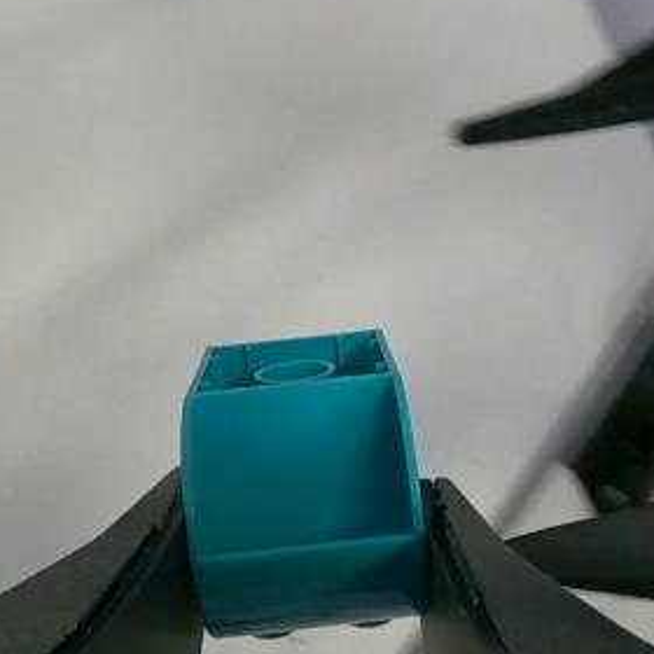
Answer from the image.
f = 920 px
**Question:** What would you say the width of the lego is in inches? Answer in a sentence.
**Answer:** I'd say 1.3 inches.

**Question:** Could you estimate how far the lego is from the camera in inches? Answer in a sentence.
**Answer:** I'd estimate 5.1 inches.

